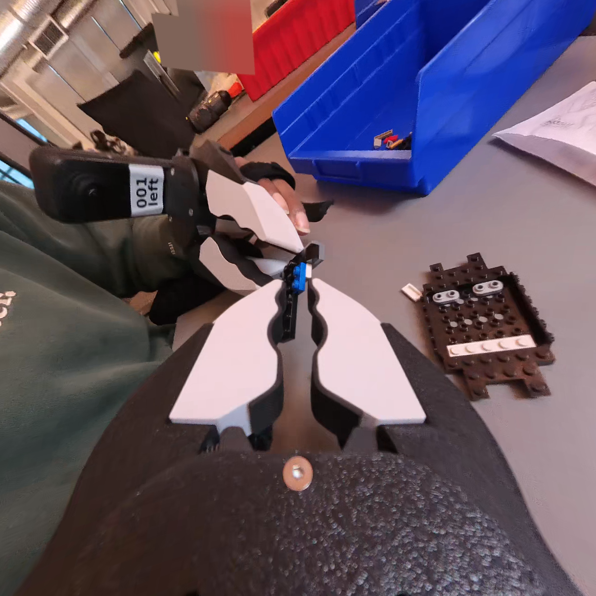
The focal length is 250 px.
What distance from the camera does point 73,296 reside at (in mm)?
265

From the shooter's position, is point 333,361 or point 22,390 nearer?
point 333,361

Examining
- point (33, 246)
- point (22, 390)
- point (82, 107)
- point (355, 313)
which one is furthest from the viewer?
point (82, 107)

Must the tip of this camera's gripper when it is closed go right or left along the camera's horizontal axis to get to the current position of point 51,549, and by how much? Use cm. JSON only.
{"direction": "left", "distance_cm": 4.3}

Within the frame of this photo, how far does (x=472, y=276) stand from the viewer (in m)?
0.166

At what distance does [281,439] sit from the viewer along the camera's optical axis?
179 millimetres

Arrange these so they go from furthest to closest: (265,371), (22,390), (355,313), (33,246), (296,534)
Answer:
(33,246) → (22,390) → (355,313) → (265,371) → (296,534)

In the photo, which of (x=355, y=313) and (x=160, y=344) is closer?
(x=355, y=313)

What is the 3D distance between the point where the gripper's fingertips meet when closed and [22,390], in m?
0.202

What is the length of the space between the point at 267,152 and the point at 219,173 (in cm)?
47.9

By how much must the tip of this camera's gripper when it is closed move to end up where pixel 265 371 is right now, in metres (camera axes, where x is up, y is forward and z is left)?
(-0.031, -0.069, 0.009)

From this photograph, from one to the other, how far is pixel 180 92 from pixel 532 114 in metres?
2.796

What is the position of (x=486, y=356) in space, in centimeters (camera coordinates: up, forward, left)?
(-3.2, 13.7, -10.4)

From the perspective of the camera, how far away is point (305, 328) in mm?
225

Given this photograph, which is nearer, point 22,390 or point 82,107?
point 22,390

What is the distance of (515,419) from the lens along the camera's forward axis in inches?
4.89

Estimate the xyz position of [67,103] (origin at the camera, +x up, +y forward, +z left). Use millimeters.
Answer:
(3385, 4345, 4005)

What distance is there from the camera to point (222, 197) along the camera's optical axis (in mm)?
169

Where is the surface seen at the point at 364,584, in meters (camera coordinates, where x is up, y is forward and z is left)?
(-0.043, 0.037, -0.010)

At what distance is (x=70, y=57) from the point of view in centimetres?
409.4

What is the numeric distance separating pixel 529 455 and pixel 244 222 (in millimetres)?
189

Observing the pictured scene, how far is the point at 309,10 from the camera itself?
0.560 m

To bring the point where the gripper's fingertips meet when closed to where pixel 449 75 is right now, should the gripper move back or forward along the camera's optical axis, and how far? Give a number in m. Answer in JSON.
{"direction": "forward", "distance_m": 0.033}

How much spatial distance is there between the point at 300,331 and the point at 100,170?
0.187m

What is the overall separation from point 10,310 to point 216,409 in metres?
0.240

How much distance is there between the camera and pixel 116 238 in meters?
0.342

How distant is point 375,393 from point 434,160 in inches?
8.98
